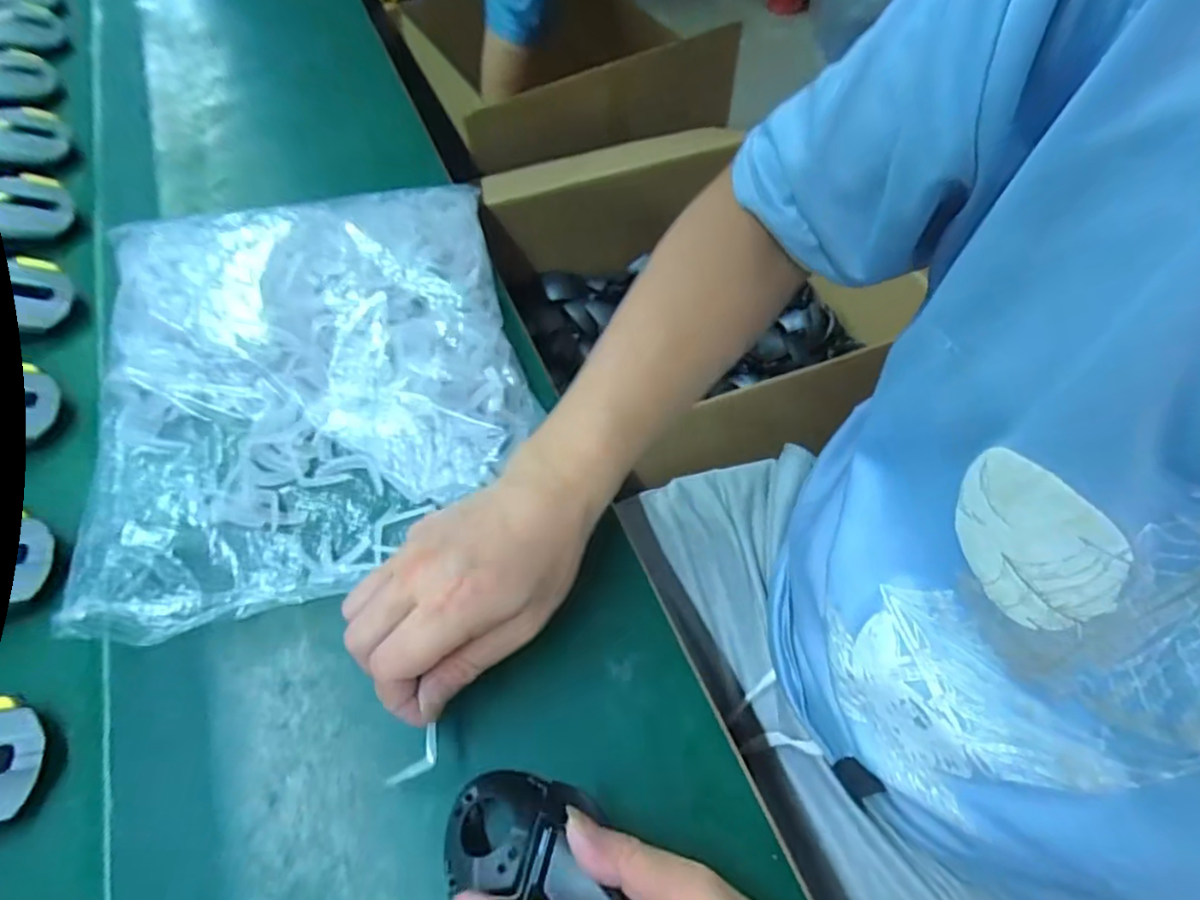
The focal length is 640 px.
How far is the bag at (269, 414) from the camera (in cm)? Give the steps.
Endpoints: (101, 414), (542, 414)
Real size ≈ 31.5 cm
Size in pixels = 542 − 101 = 441 px
Depth = focal length × real size ÷ size in pixels = 640 × 31.5 ÷ 441 = 45.7 cm
